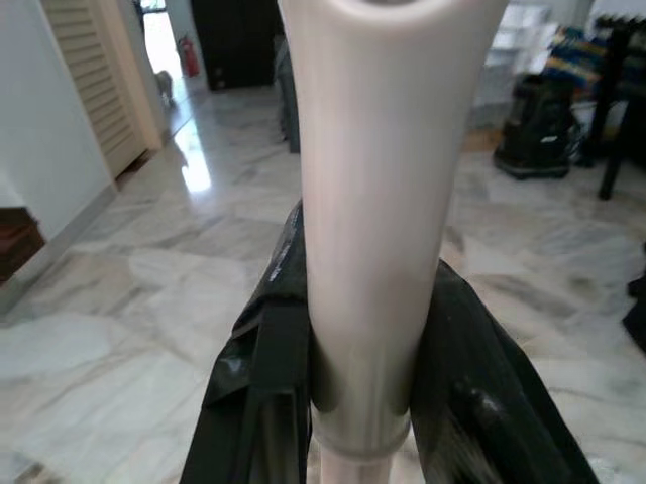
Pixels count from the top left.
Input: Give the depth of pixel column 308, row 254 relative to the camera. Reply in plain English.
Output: Somewhere near 64 mm.
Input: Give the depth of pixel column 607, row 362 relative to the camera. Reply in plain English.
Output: Somewhere near 979 mm.
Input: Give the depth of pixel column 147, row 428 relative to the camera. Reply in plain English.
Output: Somewhere near 943 mm.
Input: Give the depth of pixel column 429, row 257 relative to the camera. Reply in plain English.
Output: Somewhere near 62 mm.
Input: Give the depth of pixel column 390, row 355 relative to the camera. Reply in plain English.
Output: Somewhere near 68 mm.
